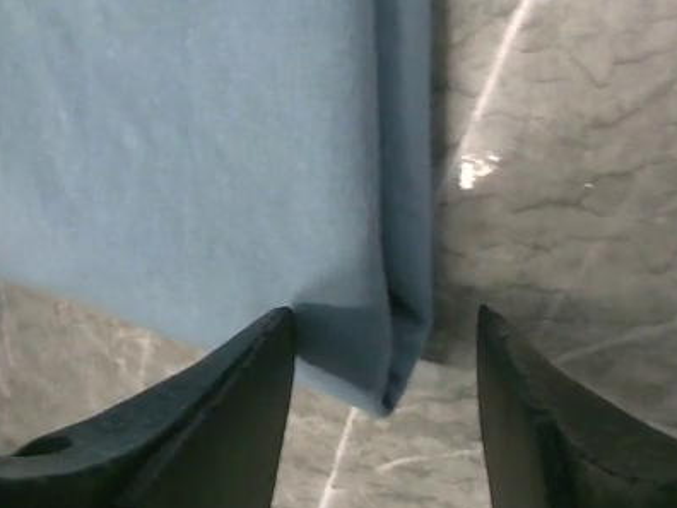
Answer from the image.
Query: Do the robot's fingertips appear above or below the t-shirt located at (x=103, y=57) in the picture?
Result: Below
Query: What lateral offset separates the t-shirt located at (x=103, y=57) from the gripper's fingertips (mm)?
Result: Left 69 mm
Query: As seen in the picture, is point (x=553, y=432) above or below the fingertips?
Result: Below
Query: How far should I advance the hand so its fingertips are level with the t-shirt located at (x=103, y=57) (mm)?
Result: About 57 mm
